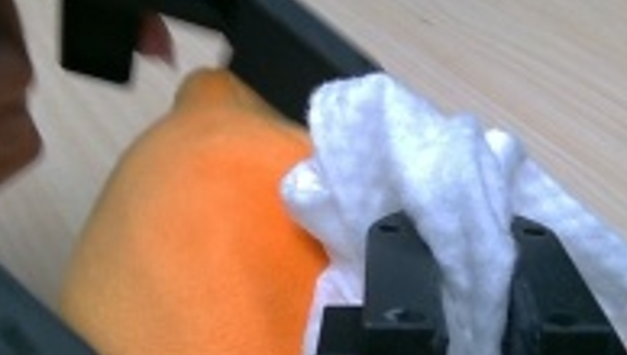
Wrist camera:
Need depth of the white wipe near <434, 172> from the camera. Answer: 9.7 centimetres
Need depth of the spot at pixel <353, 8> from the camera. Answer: 44.7 centimetres
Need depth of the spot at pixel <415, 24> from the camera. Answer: 43.0 centimetres
